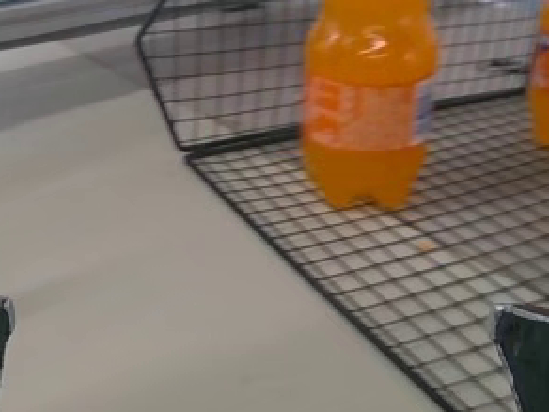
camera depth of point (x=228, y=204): 37.6 cm
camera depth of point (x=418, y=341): 28.6 cm
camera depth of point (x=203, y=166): 41.3 cm
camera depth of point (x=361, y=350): 27.8 cm
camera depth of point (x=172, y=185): 39.1 cm
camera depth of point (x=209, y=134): 44.8 cm
